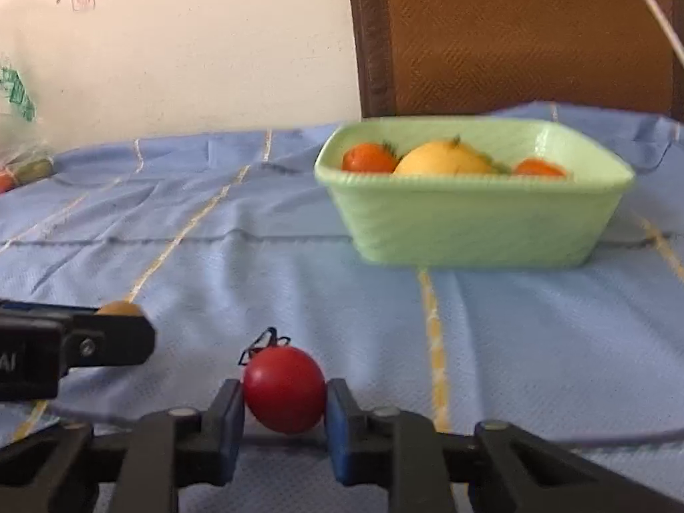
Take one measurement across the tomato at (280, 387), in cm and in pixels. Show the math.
True size ≈ 2.4 cm
Edge pixels: (253, 415), (311, 357)
Size in pixels = √((311 − 253)² + (415 − 357)²) = 82 px
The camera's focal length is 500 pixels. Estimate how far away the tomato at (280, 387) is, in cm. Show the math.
Depth = focal length × true size / size in pixels = 500 × 2.4 / 82 = 14.6 cm
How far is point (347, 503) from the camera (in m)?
0.139
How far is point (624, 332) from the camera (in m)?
0.177
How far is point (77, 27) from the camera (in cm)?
52.9
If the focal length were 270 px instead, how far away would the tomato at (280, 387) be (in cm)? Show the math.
Depth = focal length × true size / size in pixels = 270 × 2.4 / 82 = 7.9 cm
